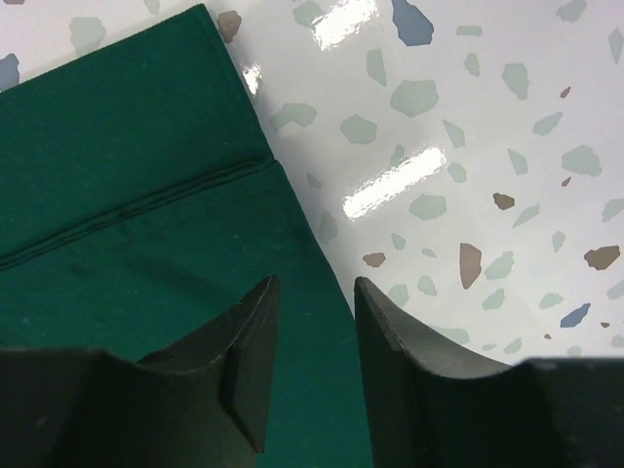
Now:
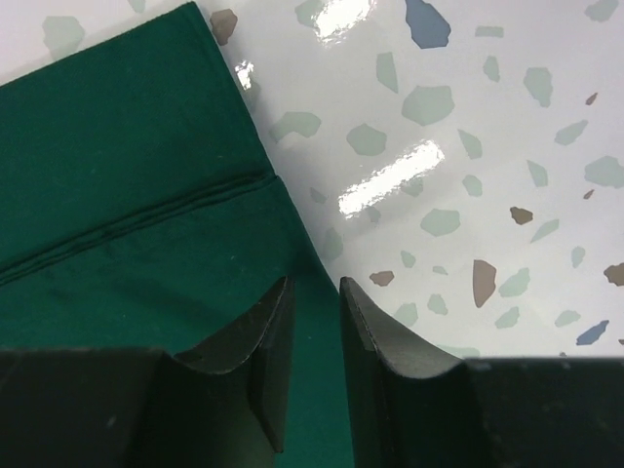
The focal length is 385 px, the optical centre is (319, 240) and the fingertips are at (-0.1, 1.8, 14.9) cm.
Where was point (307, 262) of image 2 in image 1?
[305, 242]
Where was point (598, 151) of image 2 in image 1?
[573, 141]
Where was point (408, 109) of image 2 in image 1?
[396, 101]
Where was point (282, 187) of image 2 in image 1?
[281, 171]
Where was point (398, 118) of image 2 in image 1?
[387, 109]
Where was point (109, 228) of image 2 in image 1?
[124, 209]
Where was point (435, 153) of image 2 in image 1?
[421, 142]
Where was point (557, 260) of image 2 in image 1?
[538, 244]
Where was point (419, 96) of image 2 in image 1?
[406, 89]
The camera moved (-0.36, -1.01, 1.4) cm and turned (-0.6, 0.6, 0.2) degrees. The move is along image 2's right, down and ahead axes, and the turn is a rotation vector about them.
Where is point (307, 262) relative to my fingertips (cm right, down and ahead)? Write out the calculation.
Match in image 1: (305, 242)
Lens distortion: small
Corrected for the turn = (305, 242) rotated by (0.6, -0.6, -0.2) degrees = (301, 238)
Parallax in y = 238 - 262 = -24 px
Pixels from centre = 238 - 240 = -2 px
Depth = (focal length * move down - pixels from centre * move ahead) / parallax = (385 * (-1.01) - (-2) * 1.4) / (-24) = (-388.85 - (-2.8)) / (-24) = -386.05 / (-24) = 16.1 cm
Right of the camera = (x - centre x) * depth / focal length = (307 - 319) * 16.1 / 385 = -0.5 cm
Down from the camera = (y - centre y) * depth / focal length = (262 - 240) * 16.1 / 385 = 0.9 cm
Offset = (right, down, depth) - fingertips = (-0.5, 0.9, 16.1) - (-0.1, 1.8, 14.9) = (-0.4, -0.9, 1.2) cm
Between the fingers? maybe
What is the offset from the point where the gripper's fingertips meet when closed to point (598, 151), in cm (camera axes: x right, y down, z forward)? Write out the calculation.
Match in image 1: (573, 141)
Lens distortion: small
Corrected for the turn = (573, 141) rotated by (0.6, -0.6, -0.2) degrees = (568, 137)
Parallax in x = 568 - 598 = -30 px
Pixels from centre = 568 - 319 = 249 px
Depth = (focal length * move right - pixels from centre * move ahead) / parallax = (385 * (-0.36) - 249 * 1.4) / (-30) = (-138.6 - 348.6) / (-30) = -487.2 / (-30) = 16.2 cm
Right of the camera ≈ 11.9 cm
Down from the camera ≈ -3.8 cm
Offset = (right, down, depth) - fingertips = (11.9, -3.8, 16.2) - (-0.1, 1.8, 14.9) = (12.0, -5.6, 1.3) cm
Between the fingers? no
